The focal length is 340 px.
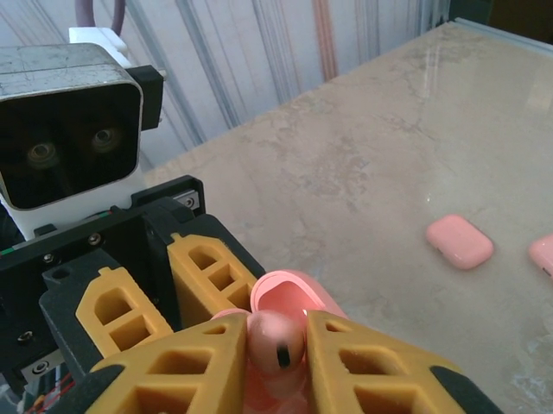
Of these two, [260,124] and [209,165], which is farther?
[260,124]

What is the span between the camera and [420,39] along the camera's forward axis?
0.645 metres

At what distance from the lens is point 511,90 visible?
49.1 centimetres

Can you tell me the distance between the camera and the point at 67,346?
99 millimetres

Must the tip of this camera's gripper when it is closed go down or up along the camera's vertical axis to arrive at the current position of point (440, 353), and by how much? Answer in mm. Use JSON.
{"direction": "down", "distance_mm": 98}

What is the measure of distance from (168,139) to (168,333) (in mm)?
578

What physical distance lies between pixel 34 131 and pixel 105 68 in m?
0.027

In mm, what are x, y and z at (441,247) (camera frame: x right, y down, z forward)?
(171, 43, 347)

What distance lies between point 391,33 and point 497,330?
2.022 ft

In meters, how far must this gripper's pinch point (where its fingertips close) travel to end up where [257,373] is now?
0.013

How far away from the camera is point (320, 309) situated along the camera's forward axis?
0.307ft

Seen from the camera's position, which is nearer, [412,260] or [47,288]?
[47,288]

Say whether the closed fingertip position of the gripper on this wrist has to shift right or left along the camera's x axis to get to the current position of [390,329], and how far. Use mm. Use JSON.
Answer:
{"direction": "right", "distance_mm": 110}

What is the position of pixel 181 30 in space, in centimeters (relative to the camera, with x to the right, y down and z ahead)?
(-14.8, -27.6, 53.4)

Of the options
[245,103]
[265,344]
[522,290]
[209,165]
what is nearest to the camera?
[265,344]

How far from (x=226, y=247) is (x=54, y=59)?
0.274 ft

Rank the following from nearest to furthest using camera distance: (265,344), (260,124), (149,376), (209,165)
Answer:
(149,376) → (265,344) → (209,165) → (260,124)

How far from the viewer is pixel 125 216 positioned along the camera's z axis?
0.140 m

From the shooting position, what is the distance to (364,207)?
0.422 m

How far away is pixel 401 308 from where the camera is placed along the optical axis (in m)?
0.333

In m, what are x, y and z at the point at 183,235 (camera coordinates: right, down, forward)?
(-0.036, 0.012, 0.136)

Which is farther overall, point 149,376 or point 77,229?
point 77,229

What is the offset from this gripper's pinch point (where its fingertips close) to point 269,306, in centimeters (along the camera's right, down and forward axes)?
(-0.2, -0.3, 0.8)

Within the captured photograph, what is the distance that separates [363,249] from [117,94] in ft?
1.088

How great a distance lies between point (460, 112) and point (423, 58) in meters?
0.170

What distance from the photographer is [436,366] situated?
0.064 meters

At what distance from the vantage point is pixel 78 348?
9.9cm
